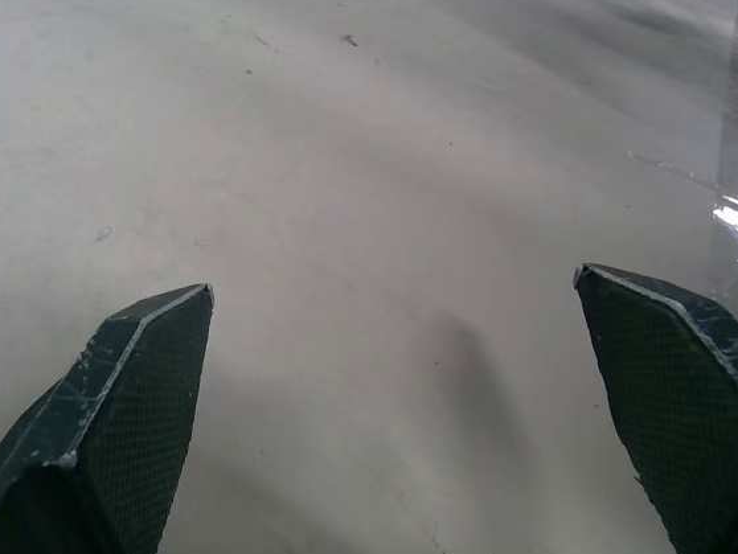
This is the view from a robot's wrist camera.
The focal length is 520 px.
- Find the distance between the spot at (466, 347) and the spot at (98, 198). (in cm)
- 10.0 centimeters
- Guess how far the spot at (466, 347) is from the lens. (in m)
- 0.128 meters
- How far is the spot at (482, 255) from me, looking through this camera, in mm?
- 146 millimeters
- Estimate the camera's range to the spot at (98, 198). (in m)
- 0.130 meters
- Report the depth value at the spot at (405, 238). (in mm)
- 145 millimeters
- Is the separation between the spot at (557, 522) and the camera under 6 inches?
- yes
